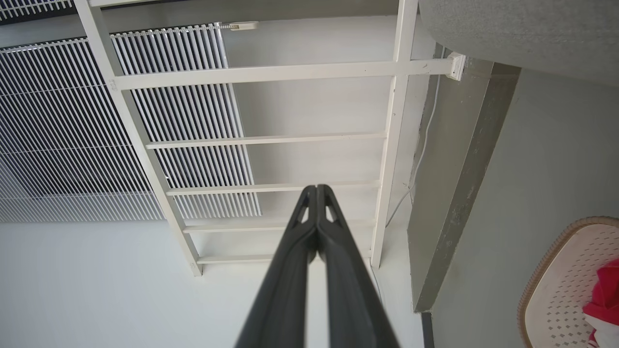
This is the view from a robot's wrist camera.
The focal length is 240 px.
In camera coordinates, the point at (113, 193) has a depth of 1091 mm.
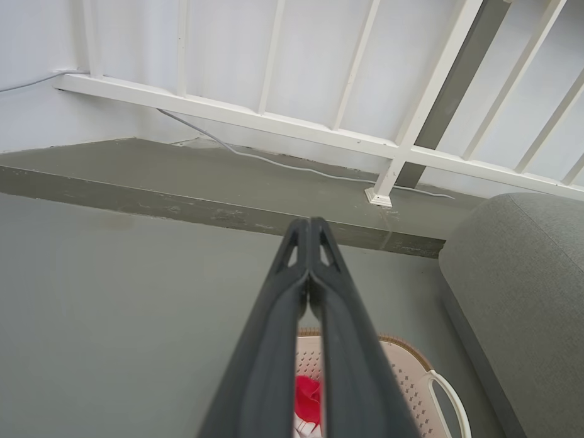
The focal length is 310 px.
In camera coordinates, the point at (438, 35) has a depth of 849 mm.
